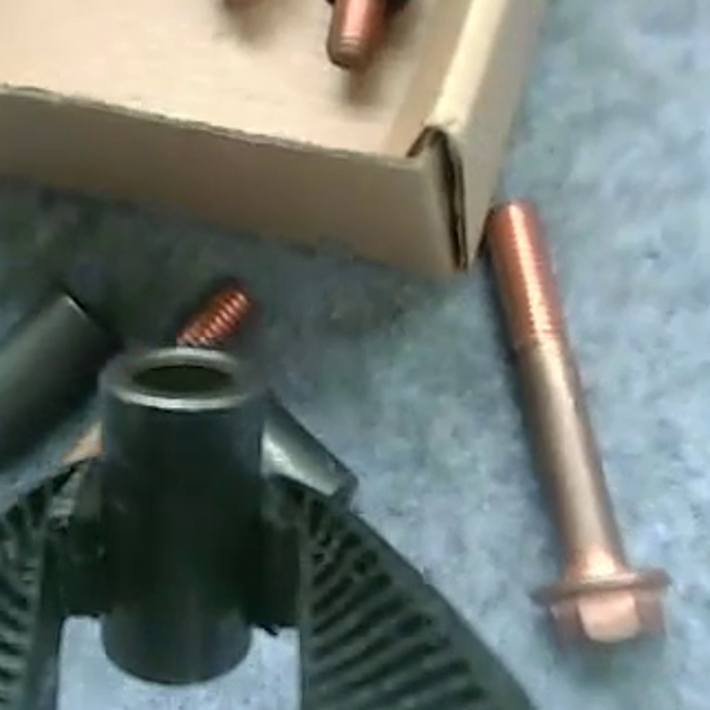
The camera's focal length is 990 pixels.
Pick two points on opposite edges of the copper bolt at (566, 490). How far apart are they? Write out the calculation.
Physical span ≈ 6.2 cm
Edges: (496, 291), (620, 640)
Span in the image = √((620 − 496)² + (640 − 291)²) = 370 px
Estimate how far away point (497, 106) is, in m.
0.16
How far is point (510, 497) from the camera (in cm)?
16.9
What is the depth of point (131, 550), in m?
0.11
